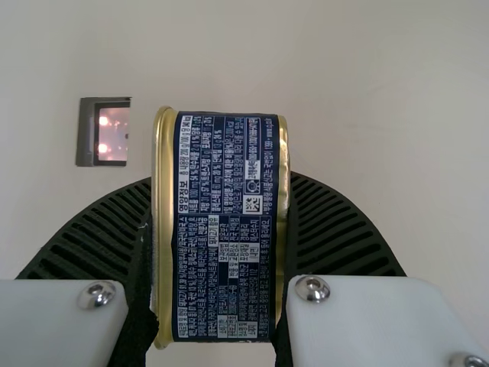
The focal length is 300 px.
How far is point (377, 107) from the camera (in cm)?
23.3
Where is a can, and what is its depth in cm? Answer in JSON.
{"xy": [225, 229], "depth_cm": 10.6}
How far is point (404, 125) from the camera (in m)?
0.229
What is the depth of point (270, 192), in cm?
10.6
